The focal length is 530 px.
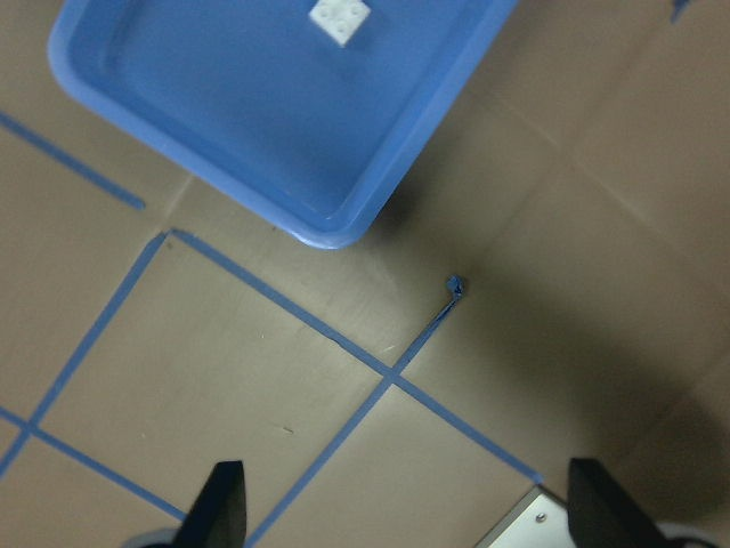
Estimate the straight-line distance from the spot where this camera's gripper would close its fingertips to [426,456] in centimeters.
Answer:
35.7

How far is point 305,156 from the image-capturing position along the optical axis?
16.29 inches

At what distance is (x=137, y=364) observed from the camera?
474 millimetres

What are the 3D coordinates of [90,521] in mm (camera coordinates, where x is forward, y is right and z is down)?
(511, -269, 237)

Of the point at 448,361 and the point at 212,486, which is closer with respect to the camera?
the point at 212,486

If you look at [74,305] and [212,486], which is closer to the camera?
[212,486]

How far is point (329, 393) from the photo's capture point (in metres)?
0.482

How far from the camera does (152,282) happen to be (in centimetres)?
45.4

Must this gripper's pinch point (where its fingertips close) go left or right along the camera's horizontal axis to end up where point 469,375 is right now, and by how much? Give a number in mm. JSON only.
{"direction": "right", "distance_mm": 80}

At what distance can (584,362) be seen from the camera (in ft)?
1.576

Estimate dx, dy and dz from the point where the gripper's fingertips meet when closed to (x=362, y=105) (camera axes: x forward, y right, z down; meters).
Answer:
(0.245, -0.017, -0.188)

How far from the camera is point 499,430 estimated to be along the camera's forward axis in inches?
19.44

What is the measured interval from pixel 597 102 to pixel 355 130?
199mm

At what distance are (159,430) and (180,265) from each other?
0.161 meters

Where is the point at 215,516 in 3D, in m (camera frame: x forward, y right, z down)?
(0.117, -0.034, 0.053)

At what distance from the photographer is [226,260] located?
449 mm

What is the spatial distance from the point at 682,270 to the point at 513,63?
0.761 ft

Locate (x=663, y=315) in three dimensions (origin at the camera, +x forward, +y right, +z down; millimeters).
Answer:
(472, 263, 35)

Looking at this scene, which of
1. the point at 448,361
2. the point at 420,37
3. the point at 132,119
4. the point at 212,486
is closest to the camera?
the point at 212,486

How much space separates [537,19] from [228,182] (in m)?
0.271

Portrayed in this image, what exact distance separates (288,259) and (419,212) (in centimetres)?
12.0

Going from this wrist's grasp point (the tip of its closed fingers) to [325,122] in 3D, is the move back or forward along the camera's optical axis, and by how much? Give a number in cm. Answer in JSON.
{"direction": "forward", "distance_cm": 24.8}

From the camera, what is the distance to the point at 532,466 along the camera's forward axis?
50.4cm

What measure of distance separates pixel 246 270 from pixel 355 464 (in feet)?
0.684

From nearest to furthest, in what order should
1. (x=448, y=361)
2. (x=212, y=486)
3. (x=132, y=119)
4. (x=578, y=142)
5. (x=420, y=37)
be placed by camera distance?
(x=212, y=486) < (x=132, y=119) < (x=420, y=37) < (x=578, y=142) < (x=448, y=361)

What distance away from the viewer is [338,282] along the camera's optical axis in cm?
46.4

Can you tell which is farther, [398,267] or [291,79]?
[398,267]
